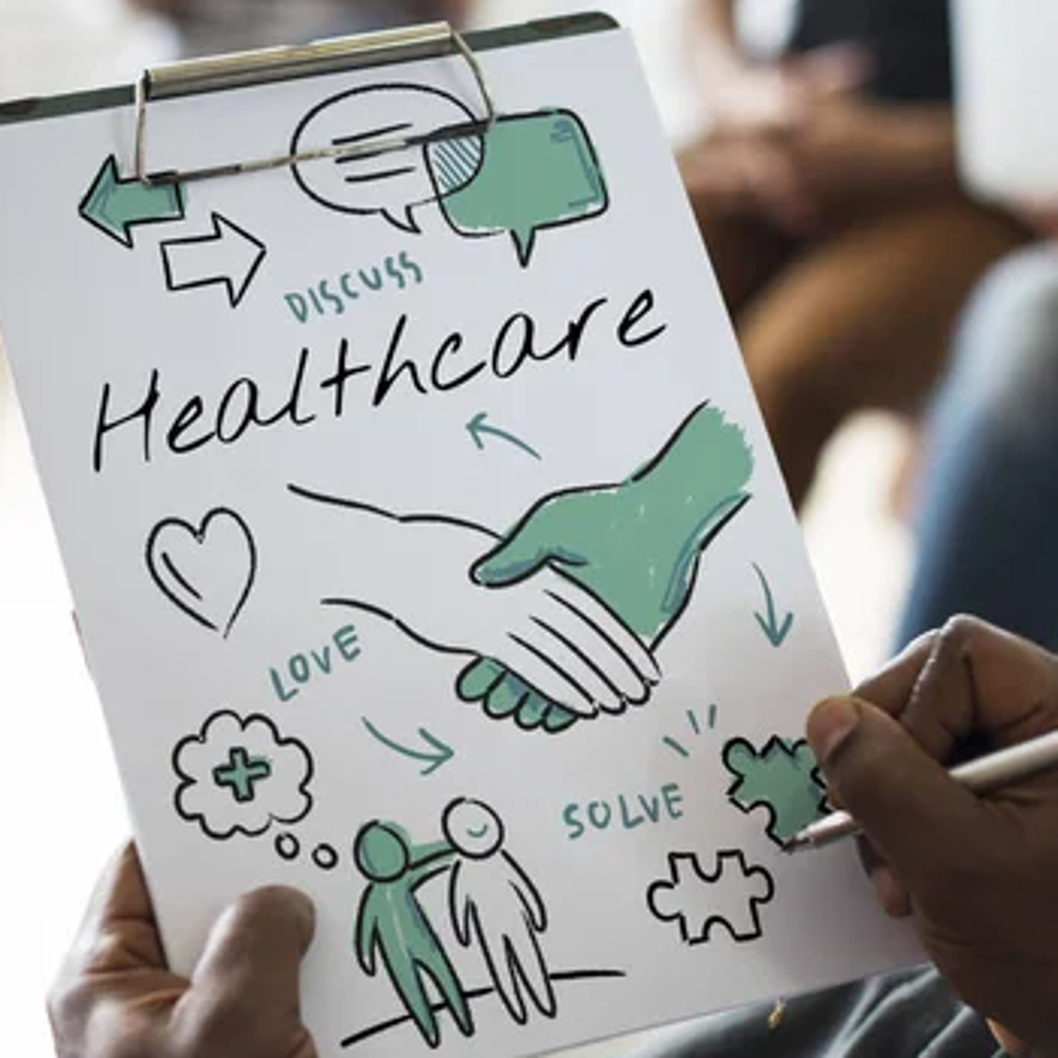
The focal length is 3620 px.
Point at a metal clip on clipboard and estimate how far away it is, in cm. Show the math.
Position in the image: (303, 68)
Edges: (137, 116), (479, 64)
Size in pixels = sqrt((479 - 137)^2 + (116 - 64)^2) = 346 px
Actual size ≈ 11.1 cm
Distance from the camera = focal length * actual size / size in pixels = 3620 * 11.1 / 346 = 116.1 cm
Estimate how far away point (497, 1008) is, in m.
1.118
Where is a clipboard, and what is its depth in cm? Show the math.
Position in the image: (424, 533)
Edges: (216, 61), (642, 1023)
Size in pixels = sqrt((642 - 216)^2 + (1023 - 61)^2) = 1052 px
Actual size ≈ 33.0 cm
Distance from the camera = focal length * actual size / size in pixels = 3620 * 33.0 / 1052 = 113.6 cm
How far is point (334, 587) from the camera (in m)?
1.126
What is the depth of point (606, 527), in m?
1.143
